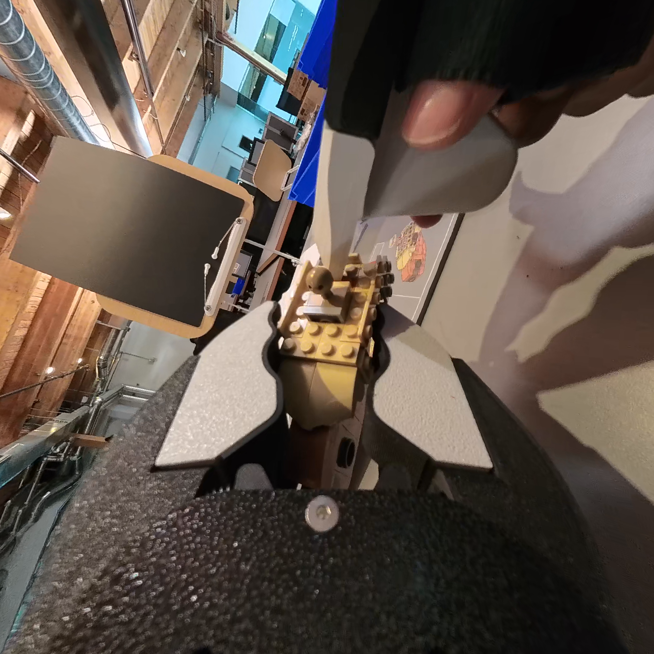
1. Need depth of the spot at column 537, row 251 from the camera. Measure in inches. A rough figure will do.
About 6 inches
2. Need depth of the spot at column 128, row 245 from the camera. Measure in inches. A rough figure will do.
About 22 inches
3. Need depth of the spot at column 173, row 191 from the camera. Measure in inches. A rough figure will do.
About 22 inches
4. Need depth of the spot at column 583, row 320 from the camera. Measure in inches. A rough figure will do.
About 5 inches
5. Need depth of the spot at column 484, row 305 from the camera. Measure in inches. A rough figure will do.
About 7 inches
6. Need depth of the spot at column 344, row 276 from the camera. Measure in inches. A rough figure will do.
About 5 inches
